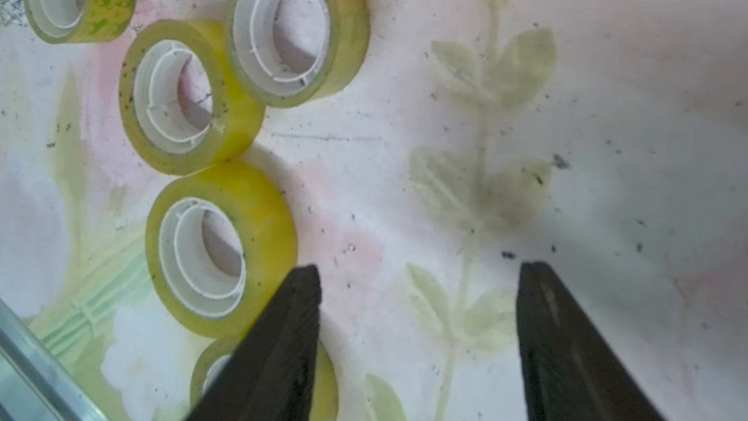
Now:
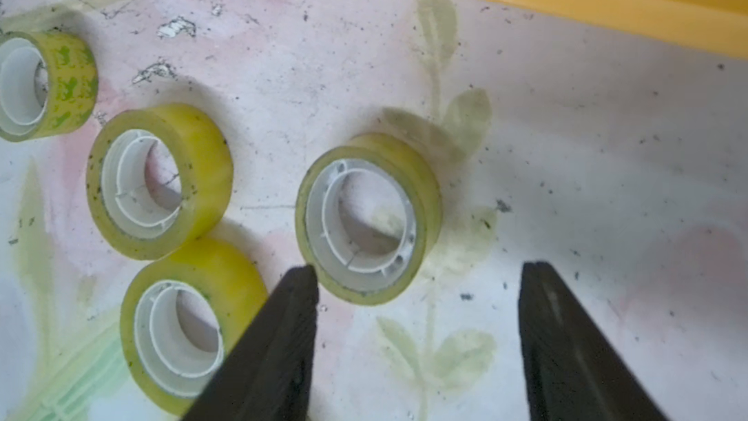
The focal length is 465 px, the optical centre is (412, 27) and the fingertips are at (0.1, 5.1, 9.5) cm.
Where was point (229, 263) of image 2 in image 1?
[256, 189]
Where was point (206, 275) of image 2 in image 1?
[233, 198]
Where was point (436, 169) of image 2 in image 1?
[486, 114]
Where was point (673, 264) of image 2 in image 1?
out of view
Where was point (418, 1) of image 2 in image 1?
out of view
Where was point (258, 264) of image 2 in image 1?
[286, 195]
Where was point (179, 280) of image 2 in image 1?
[206, 200]
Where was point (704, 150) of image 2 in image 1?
out of view
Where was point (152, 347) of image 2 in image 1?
[176, 263]
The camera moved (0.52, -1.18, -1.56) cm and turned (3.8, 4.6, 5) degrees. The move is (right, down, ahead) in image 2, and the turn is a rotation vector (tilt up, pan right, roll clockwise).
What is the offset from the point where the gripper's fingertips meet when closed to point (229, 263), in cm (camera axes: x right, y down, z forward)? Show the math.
Match in image 1: (256, 189)
Lens distortion: small, but non-square pixels can throw off triangulation
Depth by eye ≈ 15.9 cm
Right of the camera ≈ -6.3 cm
Down from the camera ≈ 7.5 cm
Offset = (right, down, depth) − fingertips = (-6.3, 7.5, 15.9) − (0.1, 5.1, 9.5) = (-6.4, 2.4, 6.4) cm
Between the fingers? no
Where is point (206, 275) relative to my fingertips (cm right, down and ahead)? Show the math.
Match in image 1: (233, 198)
Lens distortion: small, but non-square pixels can throw off triangulation
Depth by eye ≈ 15.2 cm
Right of the camera ≈ -6.7 cm
Down from the camera ≈ 7.6 cm
Offset = (right, down, depth) − fingertips = (-6.7, 7.6, 15.2) − (0.1, 5.1, 9.5) = (-6.8, 2.5, 5.7) cm
Between the fingers? no
